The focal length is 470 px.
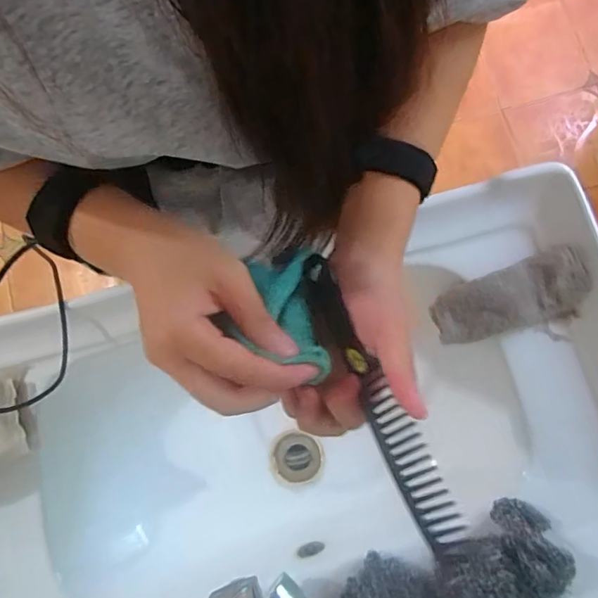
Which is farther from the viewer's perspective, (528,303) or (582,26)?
(582,26)

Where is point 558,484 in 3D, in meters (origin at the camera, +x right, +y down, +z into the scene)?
(0.292, 0.206, 0.526)

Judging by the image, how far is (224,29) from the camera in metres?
0.218

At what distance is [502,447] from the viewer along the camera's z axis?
0.516 metres

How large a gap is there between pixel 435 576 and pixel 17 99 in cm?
53.0

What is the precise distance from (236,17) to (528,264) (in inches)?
16.46

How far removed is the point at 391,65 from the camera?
234 millimetres

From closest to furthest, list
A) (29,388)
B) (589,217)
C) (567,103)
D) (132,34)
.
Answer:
(132,34) < (589,217) < (29,388) < (567,103)

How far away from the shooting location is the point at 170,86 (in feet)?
0.817

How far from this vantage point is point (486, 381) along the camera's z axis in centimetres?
53.6

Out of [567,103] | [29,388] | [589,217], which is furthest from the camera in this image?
[567,103]

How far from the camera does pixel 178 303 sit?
24.6 cm

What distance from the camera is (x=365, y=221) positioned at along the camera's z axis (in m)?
0.300

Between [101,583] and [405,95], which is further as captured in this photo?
[101,583]

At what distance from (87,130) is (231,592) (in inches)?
10.61

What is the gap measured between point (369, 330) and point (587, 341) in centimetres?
35.7

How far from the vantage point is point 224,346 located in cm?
24.5

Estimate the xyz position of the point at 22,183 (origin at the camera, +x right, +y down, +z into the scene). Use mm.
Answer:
(-181, -78, 320)

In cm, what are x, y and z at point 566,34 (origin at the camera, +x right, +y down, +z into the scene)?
(78.2, -77.1, 129.4)

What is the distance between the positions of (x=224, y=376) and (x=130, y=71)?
160mm

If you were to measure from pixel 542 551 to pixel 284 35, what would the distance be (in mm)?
503

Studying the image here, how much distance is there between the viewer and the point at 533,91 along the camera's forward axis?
1.312 meters

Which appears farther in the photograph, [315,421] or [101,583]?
[101,583]
